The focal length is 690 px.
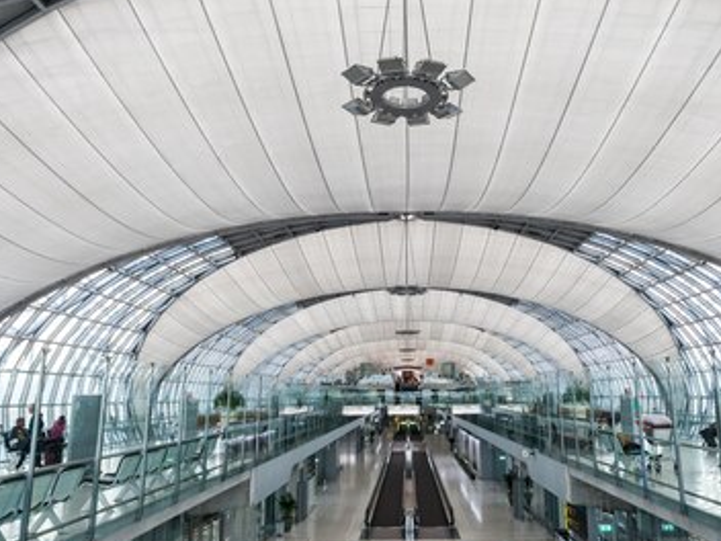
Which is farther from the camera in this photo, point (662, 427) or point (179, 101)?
point (179, 101)

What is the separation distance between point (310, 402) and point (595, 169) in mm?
17027

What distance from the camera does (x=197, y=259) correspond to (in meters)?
46.2

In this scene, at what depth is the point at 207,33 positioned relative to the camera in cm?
1978

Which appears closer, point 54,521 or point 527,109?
point 54,521

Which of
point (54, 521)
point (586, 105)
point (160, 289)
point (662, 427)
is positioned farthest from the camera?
point (160, 289)

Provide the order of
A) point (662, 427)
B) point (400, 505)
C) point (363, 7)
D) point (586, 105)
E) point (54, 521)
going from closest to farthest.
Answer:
point (54, 521) → point (662, 427) → point (363, 7) → point (586, 105) → point (400, 505)

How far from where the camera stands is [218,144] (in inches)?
998

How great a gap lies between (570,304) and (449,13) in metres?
36.8

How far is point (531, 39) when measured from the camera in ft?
64.8

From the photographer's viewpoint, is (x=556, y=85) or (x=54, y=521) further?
(x=556, y=85)

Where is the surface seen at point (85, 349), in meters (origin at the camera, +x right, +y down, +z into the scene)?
(-20.38, 5.89, 53.01)

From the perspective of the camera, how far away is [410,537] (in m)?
29.3

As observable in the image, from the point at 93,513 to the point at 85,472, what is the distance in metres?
0.58

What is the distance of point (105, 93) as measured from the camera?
21.9 meters

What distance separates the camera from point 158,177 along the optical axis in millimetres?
27425

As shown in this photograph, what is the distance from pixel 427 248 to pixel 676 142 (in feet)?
78.4

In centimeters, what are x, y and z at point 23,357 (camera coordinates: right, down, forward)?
(-2236, 583, 4784)

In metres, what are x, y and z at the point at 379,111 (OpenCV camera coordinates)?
(0.45, -3.44, 14.98)

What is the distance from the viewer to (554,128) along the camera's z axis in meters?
24.1

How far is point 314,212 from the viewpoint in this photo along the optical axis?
110 feet

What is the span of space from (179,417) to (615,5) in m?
15.0

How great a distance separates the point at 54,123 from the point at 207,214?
981 centimetres
